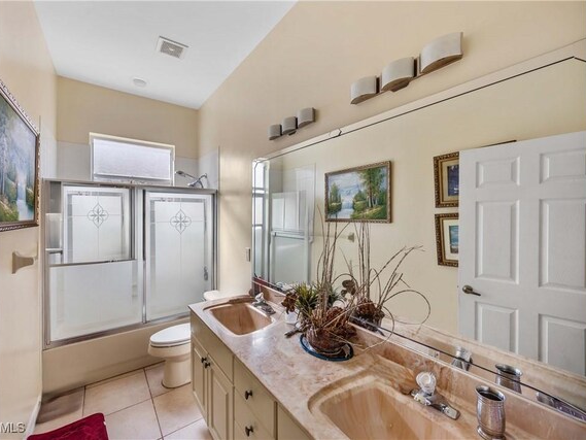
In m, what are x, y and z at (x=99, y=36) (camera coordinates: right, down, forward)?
(-1.50, -1.42, 1.98)

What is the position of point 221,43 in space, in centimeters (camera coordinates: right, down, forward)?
(-57, -141, 208)

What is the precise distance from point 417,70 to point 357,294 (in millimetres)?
1000

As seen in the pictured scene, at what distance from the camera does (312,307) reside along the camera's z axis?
129 cm

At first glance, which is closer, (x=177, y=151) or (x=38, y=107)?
(x=38, y=107)

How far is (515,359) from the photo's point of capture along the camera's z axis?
2.85 feet

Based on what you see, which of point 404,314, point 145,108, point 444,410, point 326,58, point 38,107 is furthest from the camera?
point 145,108

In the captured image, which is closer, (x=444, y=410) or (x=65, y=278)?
(x=444, y=410)

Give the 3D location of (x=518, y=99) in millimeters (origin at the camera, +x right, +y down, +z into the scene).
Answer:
(705, -378, 853)

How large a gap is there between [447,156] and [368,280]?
2.08 feet

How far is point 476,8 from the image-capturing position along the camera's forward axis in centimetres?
94

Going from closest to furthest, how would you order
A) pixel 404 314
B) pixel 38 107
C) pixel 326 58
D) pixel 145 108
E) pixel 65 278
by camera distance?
pixel 404 314 → pixel 326 58 → pixel 38 107 → pixel 65 278 → pixel 145 108

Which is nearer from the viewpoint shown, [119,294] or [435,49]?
[435,49]

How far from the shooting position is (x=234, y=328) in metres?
1.81

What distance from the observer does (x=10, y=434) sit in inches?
52.2

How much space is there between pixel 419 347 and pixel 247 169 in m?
1.77

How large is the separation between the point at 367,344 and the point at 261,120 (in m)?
1.70

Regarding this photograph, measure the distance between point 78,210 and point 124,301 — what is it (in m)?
0.92

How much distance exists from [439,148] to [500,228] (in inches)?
13.9

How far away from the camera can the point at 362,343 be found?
4.12 feet

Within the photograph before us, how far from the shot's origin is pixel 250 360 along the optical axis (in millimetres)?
1104

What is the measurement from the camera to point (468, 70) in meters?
0.97

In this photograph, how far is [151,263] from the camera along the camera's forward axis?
2579 millimetres
